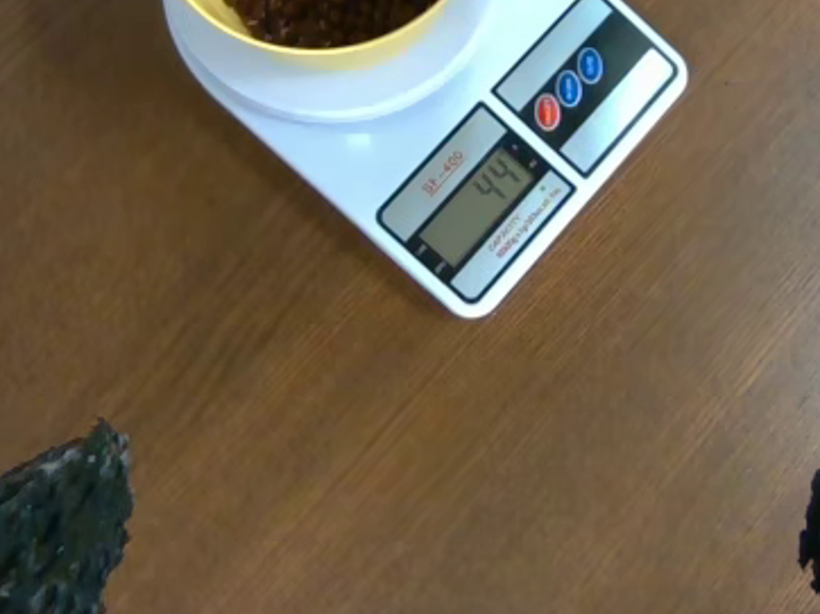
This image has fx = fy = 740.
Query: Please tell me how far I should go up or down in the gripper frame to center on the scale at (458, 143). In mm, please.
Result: 33 down
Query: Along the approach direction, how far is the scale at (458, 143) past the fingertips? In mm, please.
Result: 223
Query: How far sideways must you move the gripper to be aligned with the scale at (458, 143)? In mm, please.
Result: 9 to the left
